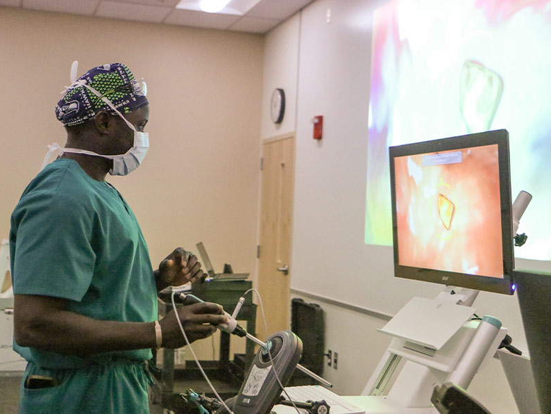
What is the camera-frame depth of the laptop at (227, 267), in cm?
446.9
